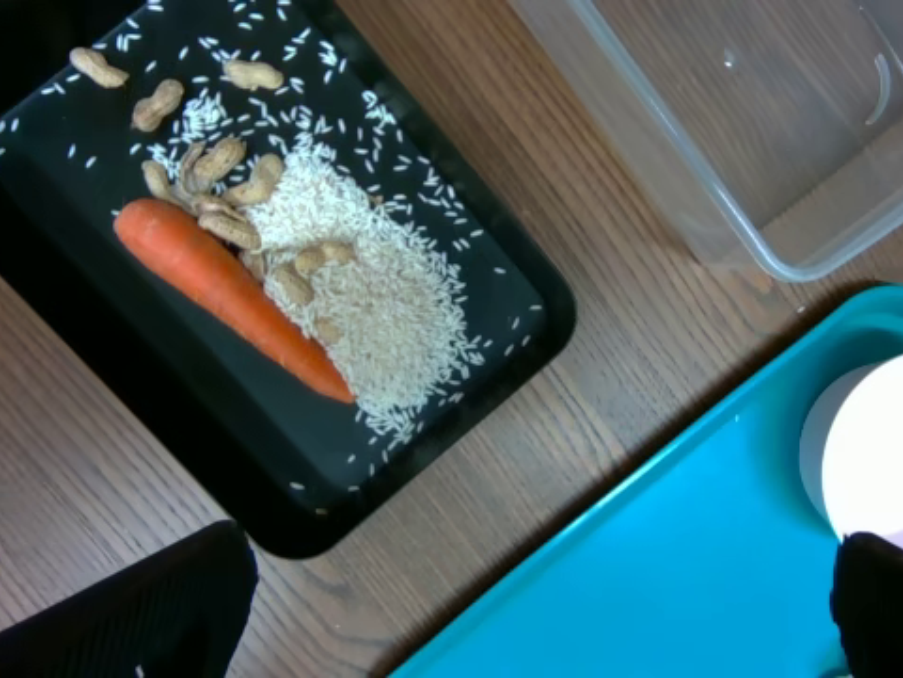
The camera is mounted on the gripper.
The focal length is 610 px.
With respect to the fingers, the black tray seen at (72,264) is located on the left.
Horizontally, the carrot seen at (234,298) is offset from the gripper to the left.
From the lens, the black tray seen at (72,264) is about 30 centimetres away.
